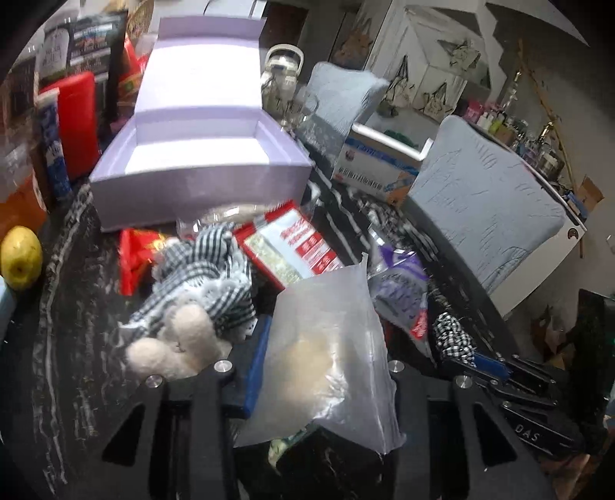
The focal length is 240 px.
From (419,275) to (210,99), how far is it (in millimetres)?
393

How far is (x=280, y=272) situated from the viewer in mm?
143

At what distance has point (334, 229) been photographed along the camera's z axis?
259mm

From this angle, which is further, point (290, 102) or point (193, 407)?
point (290, 102)

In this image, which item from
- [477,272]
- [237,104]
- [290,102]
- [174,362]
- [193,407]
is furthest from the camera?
[477,272]

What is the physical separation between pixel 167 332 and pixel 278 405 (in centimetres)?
5.6

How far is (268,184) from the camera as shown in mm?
221

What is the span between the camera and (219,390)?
6.4 cm

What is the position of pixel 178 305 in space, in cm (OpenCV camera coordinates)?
(-5.6, 2.0, 9.2)

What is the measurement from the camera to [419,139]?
189.6 centimetres

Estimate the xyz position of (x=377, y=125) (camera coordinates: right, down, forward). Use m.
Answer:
(0.675, -1.271, 1.895)

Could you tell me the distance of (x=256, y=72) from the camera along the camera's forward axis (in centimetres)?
33.4

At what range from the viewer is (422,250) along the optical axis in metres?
0.284

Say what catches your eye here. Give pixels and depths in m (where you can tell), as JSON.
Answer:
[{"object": "red-and-white packet", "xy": [292, 242], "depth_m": 0.157}, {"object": "clear plastic bag", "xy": [331, 346]}, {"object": "checked dress", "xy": [213, 272], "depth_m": 0.115}, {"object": "black marble table", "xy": [58, 346]}, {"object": "red canister", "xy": [81, 123]}, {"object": "yellow fruit", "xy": [21, 262]}]

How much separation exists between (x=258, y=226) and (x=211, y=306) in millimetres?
65

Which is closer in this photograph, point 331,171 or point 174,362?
point 174,362

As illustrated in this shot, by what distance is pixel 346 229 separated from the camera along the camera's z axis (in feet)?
0.869

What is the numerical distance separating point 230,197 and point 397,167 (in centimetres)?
23.2
